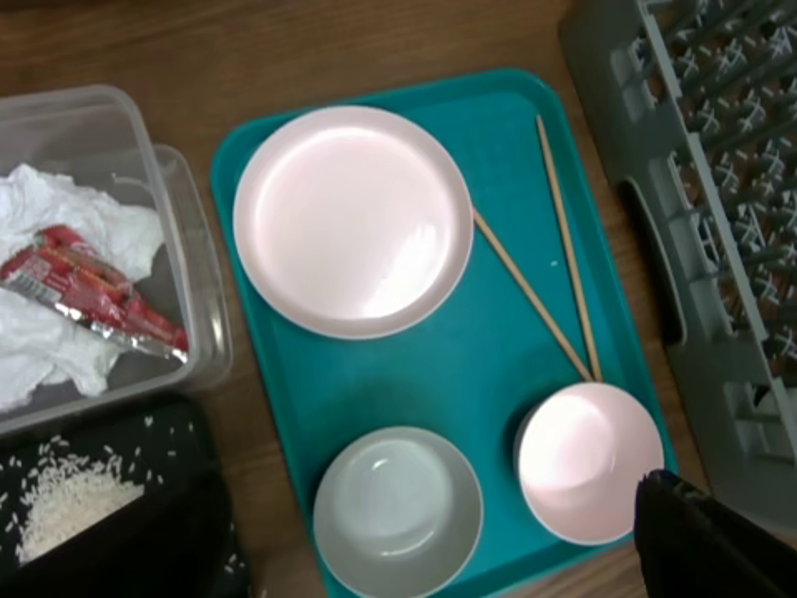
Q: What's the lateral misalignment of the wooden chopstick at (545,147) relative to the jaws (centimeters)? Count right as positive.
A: +9.7
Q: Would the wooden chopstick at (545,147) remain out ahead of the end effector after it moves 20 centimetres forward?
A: Yep
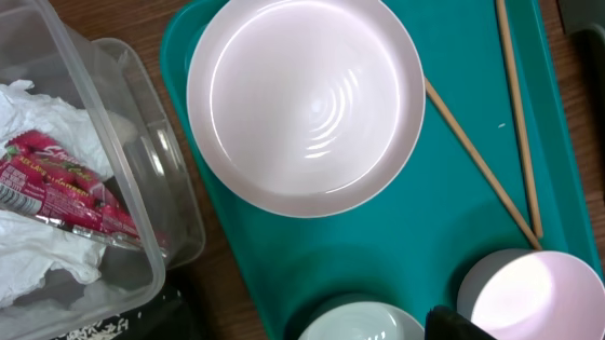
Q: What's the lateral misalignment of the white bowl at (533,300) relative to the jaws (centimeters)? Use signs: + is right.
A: +21.1
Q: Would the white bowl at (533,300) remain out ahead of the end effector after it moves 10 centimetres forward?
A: Yep
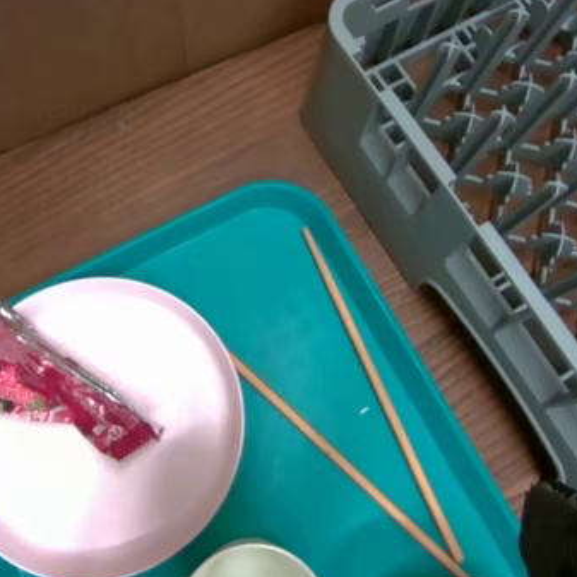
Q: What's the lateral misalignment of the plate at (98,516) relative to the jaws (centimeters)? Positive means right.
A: -10.0
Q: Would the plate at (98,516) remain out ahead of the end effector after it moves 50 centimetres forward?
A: Nope
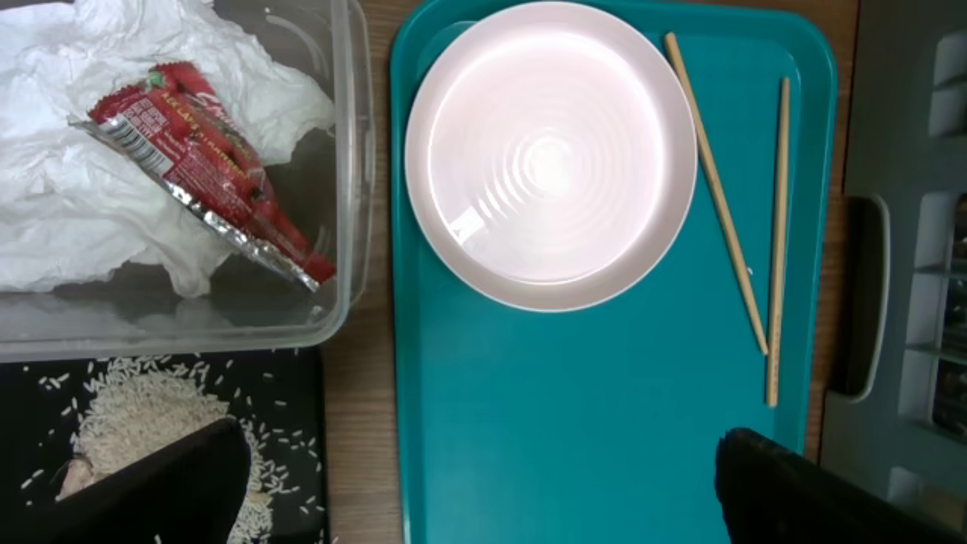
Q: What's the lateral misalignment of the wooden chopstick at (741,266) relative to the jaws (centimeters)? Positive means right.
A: +18.5
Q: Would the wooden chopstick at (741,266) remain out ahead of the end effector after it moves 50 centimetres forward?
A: Nope
